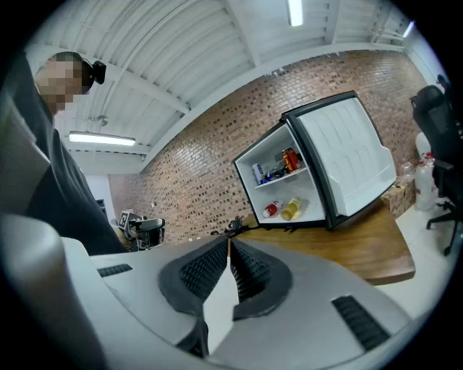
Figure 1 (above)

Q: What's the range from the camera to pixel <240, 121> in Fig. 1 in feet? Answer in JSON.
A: {"answer_ft": 5.2}
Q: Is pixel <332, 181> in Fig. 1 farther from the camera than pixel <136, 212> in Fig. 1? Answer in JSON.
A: {"answer": false}
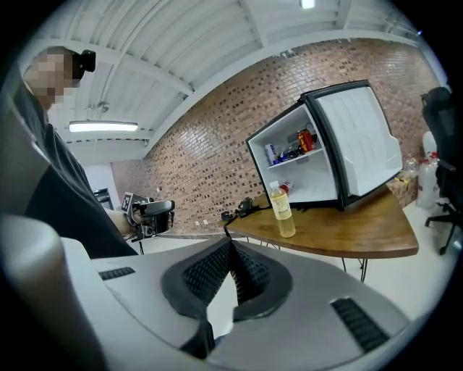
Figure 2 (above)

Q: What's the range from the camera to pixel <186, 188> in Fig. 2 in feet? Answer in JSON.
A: {"answer_ft": 7.4}
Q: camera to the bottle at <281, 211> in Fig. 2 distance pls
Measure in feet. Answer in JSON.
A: {"answer_ft": 1.3}
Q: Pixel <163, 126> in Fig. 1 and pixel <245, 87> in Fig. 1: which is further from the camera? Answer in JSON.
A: {"answer": "pixel <163, 126> in Fig. 1"}
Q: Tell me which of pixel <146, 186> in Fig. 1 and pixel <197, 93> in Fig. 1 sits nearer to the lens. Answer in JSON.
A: {"answer": "pixel <197, 93> in Fig. 1"}
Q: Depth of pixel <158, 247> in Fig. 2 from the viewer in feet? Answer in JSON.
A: {"answer_ft": 8.5}
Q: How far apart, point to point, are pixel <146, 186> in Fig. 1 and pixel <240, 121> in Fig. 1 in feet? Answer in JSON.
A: {"answer_ft": 9.8}
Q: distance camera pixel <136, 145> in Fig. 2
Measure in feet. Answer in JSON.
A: {"answer_ft": 8.1}
